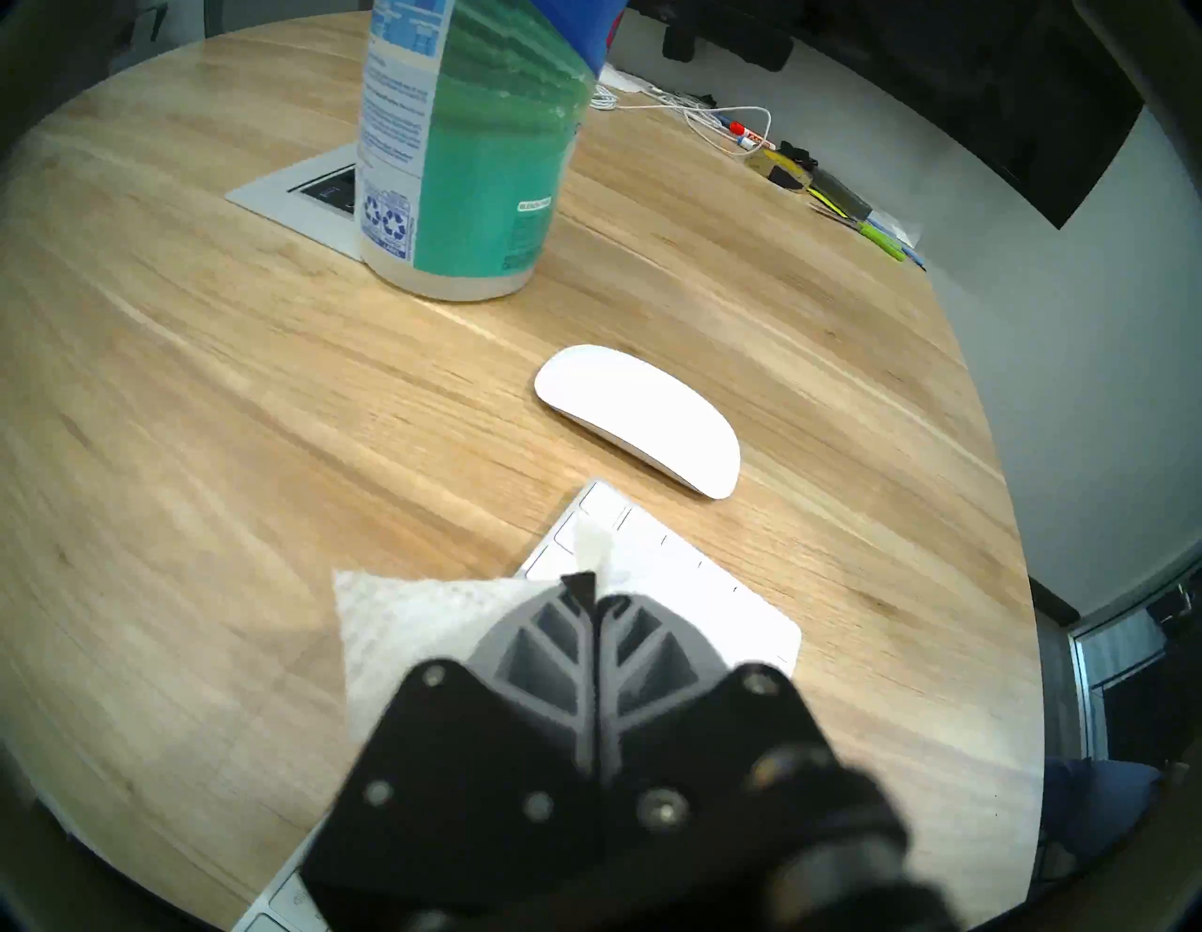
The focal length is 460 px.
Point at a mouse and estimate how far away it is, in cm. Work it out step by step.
Position in the image: (607, 390)
Edges: (551, 357), (739, 466)
Size in pixels = √((739 - 551)² + (466 - 357)²) = 217 px
Actual size ≈ 11.1 cm
Distance = focal length × actual size / size in pixels = 460 × 11.1 / 217 = 23.5 cm
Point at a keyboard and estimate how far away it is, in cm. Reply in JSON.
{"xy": [744, 629], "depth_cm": 18.3}
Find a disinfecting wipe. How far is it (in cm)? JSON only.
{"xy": [477, 89], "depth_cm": 15.8}
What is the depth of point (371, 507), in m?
0.164
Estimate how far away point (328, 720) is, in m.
0.121
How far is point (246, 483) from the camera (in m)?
0.152
